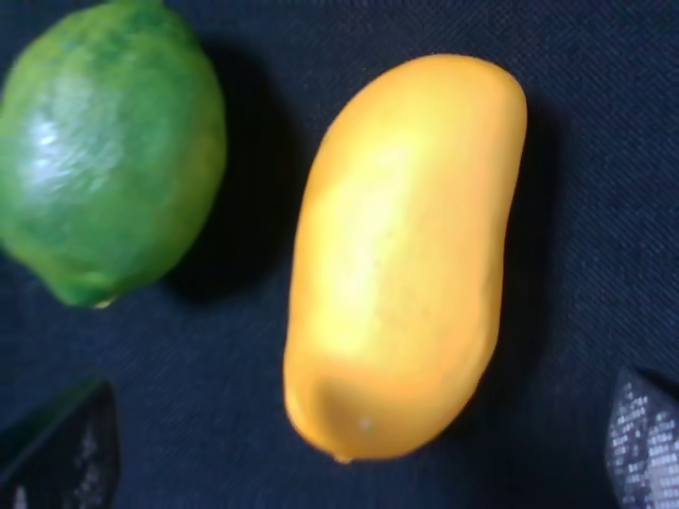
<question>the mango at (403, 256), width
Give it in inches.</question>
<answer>2.3 inches</answer>
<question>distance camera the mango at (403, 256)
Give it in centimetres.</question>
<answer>16.5 centimetres</answer>
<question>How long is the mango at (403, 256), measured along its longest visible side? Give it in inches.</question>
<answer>4.4 inches</answer>
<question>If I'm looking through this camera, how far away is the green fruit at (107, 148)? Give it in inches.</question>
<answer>6.8 inches</answer>
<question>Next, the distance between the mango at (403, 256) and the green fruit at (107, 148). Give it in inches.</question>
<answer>3.3 inches</answer>
